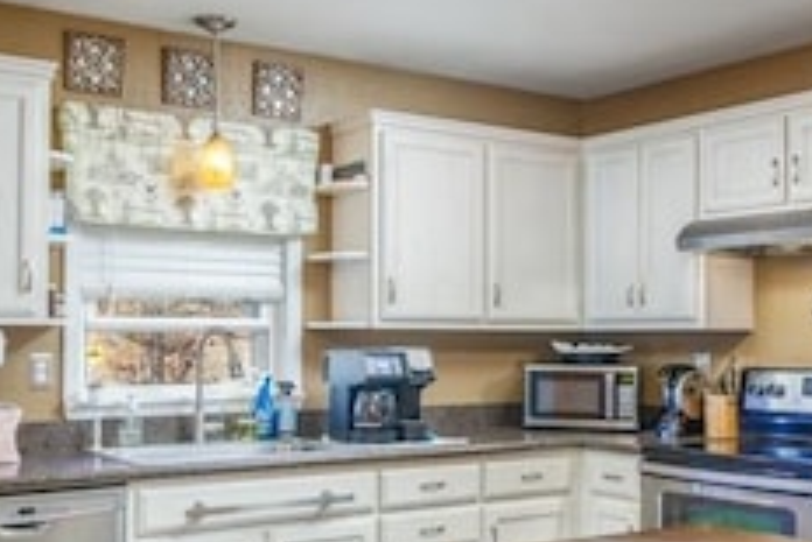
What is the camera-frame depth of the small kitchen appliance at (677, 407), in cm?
450.0
